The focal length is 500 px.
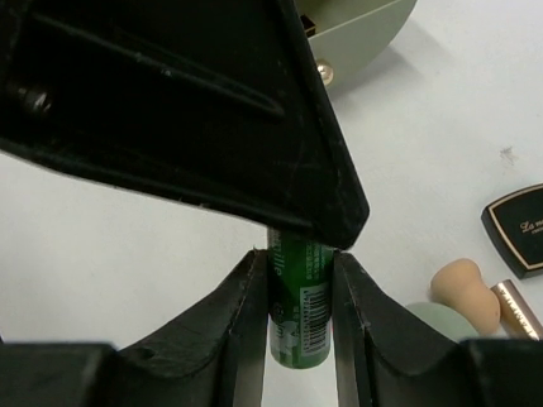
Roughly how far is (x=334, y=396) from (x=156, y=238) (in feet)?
0.643

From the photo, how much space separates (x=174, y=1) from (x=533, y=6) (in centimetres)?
55.3

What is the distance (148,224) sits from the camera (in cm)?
44.1

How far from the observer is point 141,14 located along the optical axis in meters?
0.091

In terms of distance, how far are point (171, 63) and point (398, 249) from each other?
0.338 metres

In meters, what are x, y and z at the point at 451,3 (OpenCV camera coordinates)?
(0.199, -0.222, 0.533)

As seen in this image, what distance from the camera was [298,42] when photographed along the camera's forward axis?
99 millimetres

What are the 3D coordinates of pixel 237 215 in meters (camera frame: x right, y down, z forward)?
(-0.008, 0.003, 0.113)

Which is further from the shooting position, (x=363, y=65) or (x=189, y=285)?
(x=363, y=65)

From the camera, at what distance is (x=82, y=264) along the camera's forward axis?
42.9 cm

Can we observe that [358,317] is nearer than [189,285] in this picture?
Yes

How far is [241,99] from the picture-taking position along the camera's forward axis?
0.333ft

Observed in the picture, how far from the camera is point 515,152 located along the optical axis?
0.434 metres

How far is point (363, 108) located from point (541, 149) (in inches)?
6.50

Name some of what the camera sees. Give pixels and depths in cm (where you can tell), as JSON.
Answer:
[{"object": "green tube", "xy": [304, 296], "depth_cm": 13.6}, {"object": "open grey-green drawer", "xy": [361, 12]}]

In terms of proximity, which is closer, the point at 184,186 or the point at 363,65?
the point at 184,186

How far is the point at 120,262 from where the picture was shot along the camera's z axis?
42.7 centimetres

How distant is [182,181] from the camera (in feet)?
0.343
